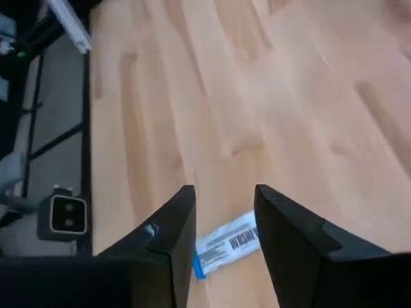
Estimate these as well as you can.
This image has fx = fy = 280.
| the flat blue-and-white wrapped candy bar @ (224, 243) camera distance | 230 mm |
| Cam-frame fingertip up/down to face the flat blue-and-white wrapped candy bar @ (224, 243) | down |
